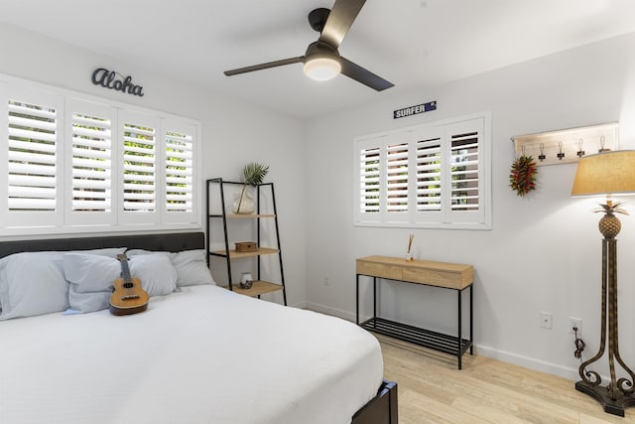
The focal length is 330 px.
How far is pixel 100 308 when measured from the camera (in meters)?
1.99

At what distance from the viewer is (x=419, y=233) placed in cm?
330

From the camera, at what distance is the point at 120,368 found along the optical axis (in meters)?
1.19

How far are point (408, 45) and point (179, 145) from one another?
2.16m

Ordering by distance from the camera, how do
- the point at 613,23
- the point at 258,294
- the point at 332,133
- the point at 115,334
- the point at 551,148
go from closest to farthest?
the point at 115,334, the point at 613,23, the point at 551,148, the point at 258,294, the point at 332,133

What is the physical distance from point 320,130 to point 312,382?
336 centimetres

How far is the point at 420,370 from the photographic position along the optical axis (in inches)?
104

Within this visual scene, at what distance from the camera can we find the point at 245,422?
0.98 m

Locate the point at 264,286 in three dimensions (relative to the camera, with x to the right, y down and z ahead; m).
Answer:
(-0.55, 0.77, 3.40)

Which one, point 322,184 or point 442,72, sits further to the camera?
point 322,184

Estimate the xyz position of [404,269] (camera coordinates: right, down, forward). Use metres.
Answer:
(0.80, 0.53, 3.02)

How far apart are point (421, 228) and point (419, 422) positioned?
5.76 feet

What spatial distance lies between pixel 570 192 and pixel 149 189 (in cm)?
341

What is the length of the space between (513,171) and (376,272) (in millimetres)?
1483

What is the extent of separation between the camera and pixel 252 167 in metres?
3.56

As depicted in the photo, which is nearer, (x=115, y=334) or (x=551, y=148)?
(x=115, y=334)

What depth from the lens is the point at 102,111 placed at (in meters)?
2.59

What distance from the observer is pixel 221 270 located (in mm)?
3359

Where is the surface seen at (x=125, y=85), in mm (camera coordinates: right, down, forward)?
(-1584, -1039, 2697)

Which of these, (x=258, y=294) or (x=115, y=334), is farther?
(x=258, y=294)

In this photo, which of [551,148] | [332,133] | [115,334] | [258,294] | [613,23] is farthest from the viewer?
[332,133]

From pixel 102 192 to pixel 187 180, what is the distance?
709 mm

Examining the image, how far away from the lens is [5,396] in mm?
1012
